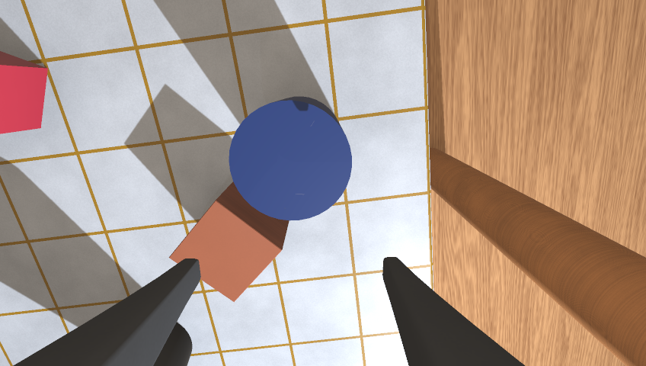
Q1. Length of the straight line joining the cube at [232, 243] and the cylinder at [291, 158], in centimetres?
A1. Approximately 6.5cm

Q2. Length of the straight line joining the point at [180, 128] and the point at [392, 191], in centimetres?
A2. Approximately 14.0cm

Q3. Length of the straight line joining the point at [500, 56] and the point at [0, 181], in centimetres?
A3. Approximately 91.9cm

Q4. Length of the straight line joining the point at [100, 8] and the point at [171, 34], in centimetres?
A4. Approximately 4.0cm

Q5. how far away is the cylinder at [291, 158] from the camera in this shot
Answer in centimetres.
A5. Approximately 13.4cm

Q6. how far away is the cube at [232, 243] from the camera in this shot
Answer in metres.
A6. Approximately 0.169m

